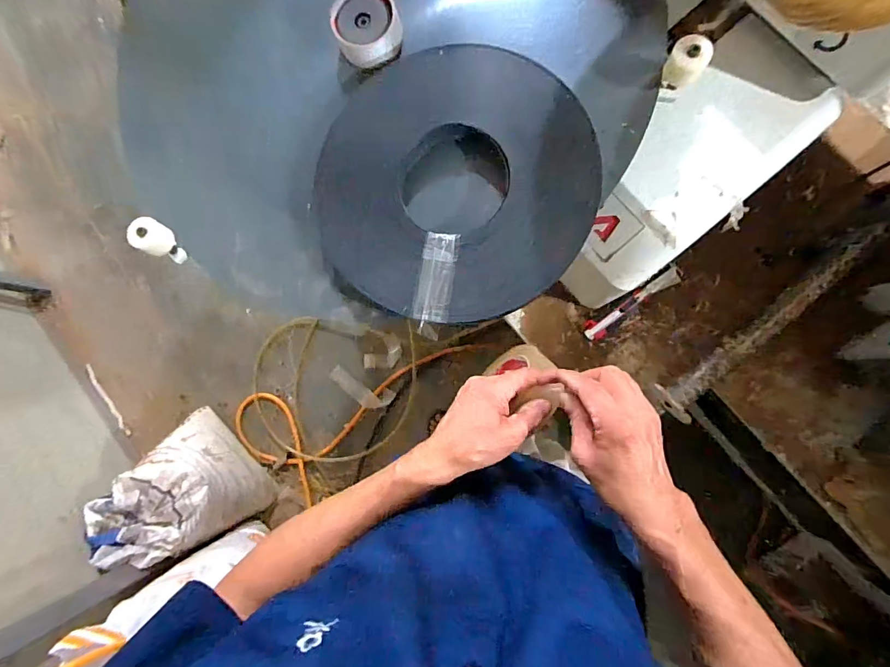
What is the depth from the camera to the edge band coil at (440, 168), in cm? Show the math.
Opposite edges: (313, 185), (601, 185)
Real size parallel to the image plane ≈ 34.5 cm
Size in pixels = 601 - 313 = 288 px
Focal length ≈ 430 px
Depth = focal length · real size / size in pixels = 430 · 34.5 / 288 = 51.5 cm
